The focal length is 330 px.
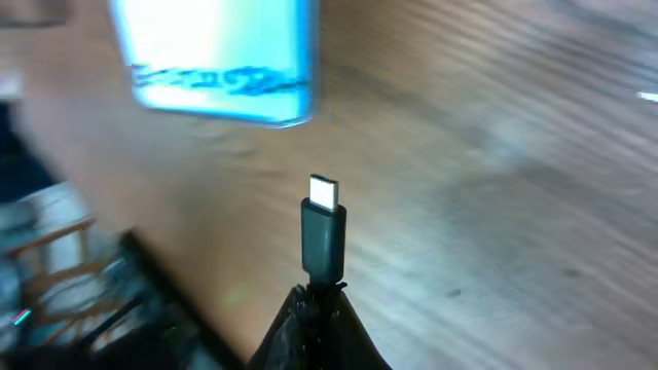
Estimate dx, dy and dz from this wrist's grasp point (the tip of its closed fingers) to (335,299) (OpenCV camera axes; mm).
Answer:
(3, -6, -13)

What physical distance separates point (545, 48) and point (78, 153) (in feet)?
1.807

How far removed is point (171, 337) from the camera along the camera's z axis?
325mm

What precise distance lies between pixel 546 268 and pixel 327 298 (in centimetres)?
13.4

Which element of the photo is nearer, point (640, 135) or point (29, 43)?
point (640, 135)

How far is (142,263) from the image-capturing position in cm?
38.5

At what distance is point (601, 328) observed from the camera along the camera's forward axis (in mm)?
153

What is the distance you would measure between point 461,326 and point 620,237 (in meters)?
0.092

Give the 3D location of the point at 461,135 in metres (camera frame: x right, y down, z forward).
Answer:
(0.070, -0.025, 0.171)

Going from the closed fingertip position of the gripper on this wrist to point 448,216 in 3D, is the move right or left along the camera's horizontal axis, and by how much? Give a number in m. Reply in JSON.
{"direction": "right", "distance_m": 0.068}

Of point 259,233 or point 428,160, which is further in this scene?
point 259,233

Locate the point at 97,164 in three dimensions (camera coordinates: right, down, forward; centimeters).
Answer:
(-30.4, -2.5, 43.9)

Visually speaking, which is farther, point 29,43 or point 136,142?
point 29,43

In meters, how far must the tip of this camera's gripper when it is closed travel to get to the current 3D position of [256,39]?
0.080

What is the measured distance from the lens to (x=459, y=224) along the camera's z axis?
181 millimetres

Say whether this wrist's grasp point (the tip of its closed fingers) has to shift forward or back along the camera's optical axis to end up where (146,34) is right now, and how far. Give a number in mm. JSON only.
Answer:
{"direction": "forward", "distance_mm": 19}

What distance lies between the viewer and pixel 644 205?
0.136 meters

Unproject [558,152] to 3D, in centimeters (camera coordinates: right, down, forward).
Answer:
(10.5, -1.4, 14.9)

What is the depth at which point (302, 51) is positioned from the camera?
3.77 inches

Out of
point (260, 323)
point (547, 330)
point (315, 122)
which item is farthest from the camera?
point (260, 323)

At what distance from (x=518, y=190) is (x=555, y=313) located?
6.4 cm

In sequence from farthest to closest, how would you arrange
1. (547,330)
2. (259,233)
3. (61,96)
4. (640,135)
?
(61,96) > (259,233) > (547,330) > (640,135)

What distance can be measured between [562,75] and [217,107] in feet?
0.472

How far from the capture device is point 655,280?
13.9 centimetres

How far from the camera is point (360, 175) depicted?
0.691ft

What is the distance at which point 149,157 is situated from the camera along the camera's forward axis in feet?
1.166

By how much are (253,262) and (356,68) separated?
0.184 metres
